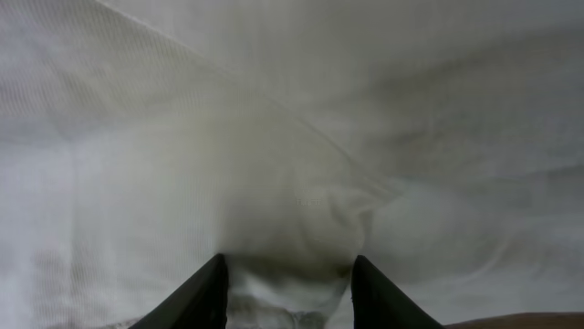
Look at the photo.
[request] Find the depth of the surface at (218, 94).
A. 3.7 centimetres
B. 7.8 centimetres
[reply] B
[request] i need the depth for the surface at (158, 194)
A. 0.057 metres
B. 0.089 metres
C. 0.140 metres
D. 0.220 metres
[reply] B
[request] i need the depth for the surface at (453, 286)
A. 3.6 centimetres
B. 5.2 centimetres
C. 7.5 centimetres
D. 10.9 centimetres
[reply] D
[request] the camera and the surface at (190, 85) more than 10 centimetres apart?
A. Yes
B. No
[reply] B
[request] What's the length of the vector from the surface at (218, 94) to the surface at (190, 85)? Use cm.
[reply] 0.7 centimetres
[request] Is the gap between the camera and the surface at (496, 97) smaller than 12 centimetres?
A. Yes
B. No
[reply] A
